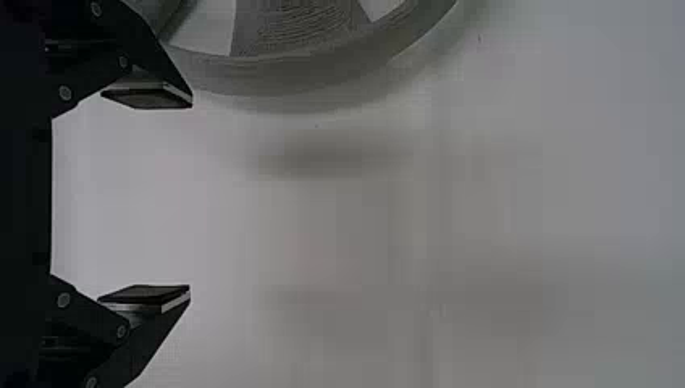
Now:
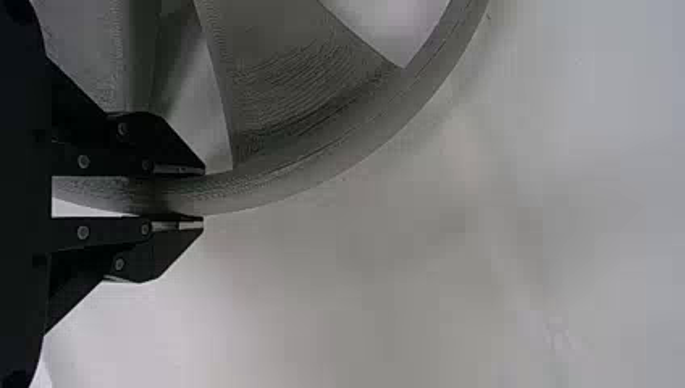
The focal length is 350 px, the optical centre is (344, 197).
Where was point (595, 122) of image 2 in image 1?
[535, 148]
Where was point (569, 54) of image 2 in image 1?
[537, 86]
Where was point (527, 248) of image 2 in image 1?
[440, 225]
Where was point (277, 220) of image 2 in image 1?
[257, 132]
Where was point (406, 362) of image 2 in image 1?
[312, 276]
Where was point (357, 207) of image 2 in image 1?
[321, 145]
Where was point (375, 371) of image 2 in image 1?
[287, 273]
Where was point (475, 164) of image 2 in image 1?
[426, 145]
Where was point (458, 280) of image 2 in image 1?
[376, 229]
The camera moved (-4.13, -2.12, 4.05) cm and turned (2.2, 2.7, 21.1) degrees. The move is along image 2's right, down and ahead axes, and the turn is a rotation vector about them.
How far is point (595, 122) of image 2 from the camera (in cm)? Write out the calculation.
Match in image 1: (535, 148)
Lens distortion: small
With the camera's turn undone = (535, 148) rotated by (-2.2, -2.7, -21.1) degrees = (486, 102)
Parallax in x = 486 - 595 = -109 px
Pixels from centre = 486 - 344 = 142 px
Depth = (focal length * move right - pixels from centre * move ahead) / parallax = (350 * (-4.13) - 142 * 4.05) / (-109) = (-1445.5 - 575.1) / (-109) = -2020.6 / (-109) = 18.5 cm
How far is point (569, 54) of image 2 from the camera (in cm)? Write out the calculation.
Match in image 1: (537, 86)
Lens distortion: small
With the camera's turn undone = (537, 86) rotated by (-2.2, -2.7, -21.1) degrees = (466, 46)
Parallax in x = 466 - 569 = -103 px
Pixels from centre = 466 - 344 = 122 px
Depth = (focal length * move right - pixels from centre * move ahead) / parallax = (350 * (-4.13) - 122 * 4.05) / (-103) = (-1445.5 - 494.1) / (-103) = -1939.6 / (-103) = 18.8 cm
